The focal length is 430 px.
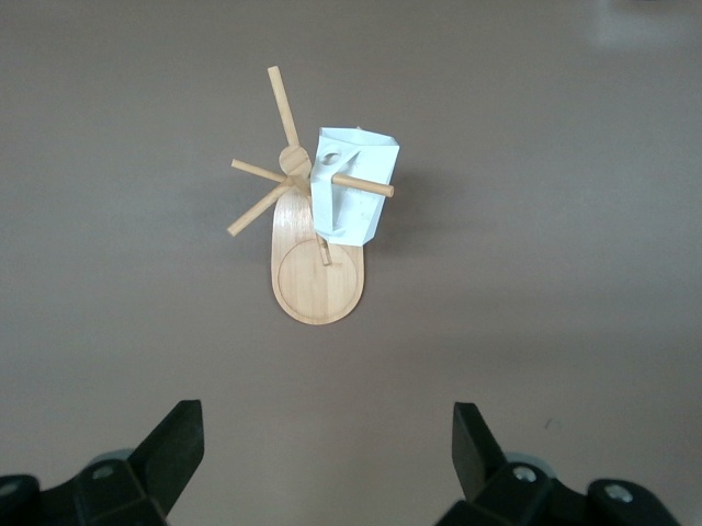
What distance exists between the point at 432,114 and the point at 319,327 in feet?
1.20

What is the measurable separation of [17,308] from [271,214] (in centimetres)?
41.7

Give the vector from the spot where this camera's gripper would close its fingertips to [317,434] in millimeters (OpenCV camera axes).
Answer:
(-47, 198, 495)

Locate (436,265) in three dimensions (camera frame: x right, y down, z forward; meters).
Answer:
(0.124, -0.003, 0.648)

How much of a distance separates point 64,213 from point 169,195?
0.16m

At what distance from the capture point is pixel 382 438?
66.1 centimetres

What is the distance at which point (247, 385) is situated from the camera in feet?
2.15

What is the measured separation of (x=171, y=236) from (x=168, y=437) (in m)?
0.57

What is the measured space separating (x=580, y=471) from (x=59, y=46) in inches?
40.54

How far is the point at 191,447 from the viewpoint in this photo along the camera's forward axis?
0.14 m

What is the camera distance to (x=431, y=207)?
2.116 feet

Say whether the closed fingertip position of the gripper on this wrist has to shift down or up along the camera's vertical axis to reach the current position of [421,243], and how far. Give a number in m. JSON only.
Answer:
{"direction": "up", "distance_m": 0.099}

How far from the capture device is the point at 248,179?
641mm

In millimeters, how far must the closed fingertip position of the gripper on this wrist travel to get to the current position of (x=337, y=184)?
257

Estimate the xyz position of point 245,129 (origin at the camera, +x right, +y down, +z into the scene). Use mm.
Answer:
(-164, -208, 638)

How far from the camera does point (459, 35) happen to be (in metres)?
0.63

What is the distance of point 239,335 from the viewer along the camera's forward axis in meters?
0.65

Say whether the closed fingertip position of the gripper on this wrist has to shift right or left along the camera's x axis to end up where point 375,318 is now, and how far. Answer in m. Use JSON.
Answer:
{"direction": "right", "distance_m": 0.043}

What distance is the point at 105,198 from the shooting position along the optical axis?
2.099 ft

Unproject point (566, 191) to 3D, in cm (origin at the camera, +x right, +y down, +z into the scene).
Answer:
(32.4, -11.7, 64.6)

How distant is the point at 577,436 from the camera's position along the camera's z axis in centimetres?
66.2

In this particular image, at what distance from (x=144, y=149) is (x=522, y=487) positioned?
685 mm
